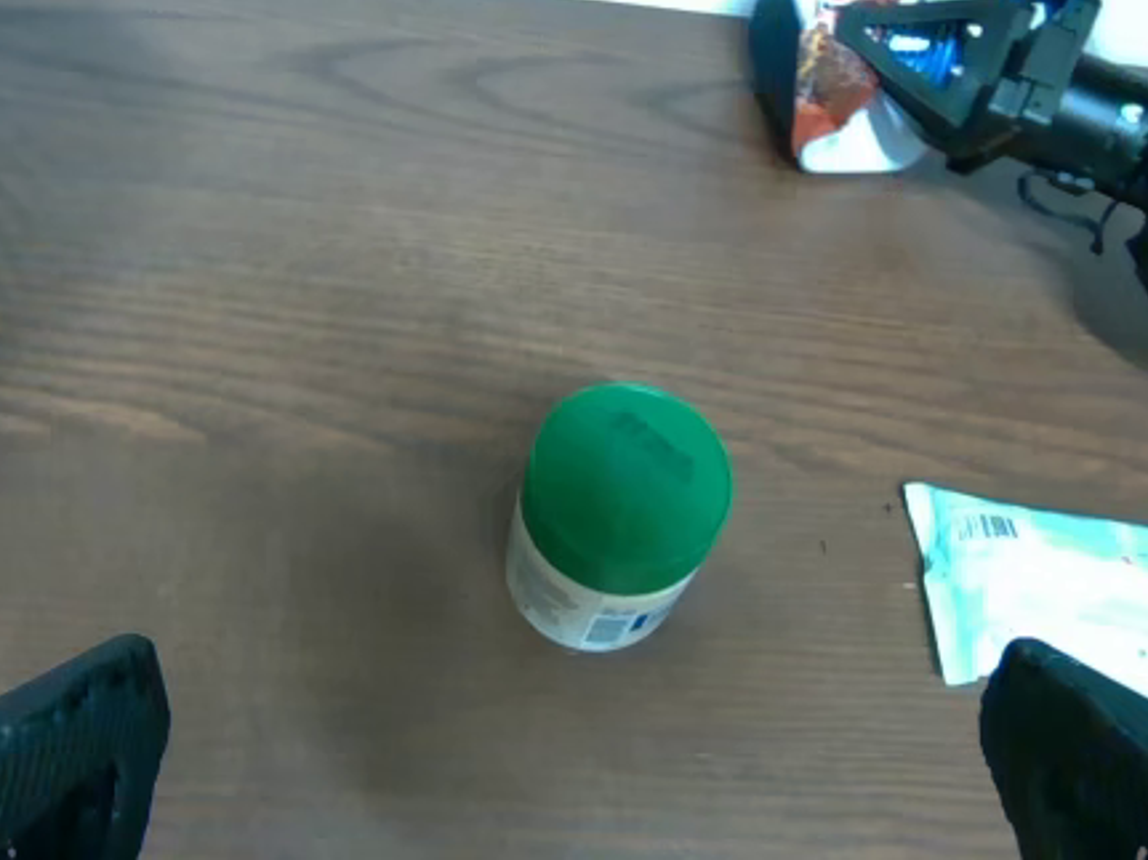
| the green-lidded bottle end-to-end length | 97 millimeters |
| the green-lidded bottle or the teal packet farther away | the teal packet |
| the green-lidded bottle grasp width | 60 millimeters |
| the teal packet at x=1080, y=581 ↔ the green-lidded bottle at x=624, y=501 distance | 199 millimeters |
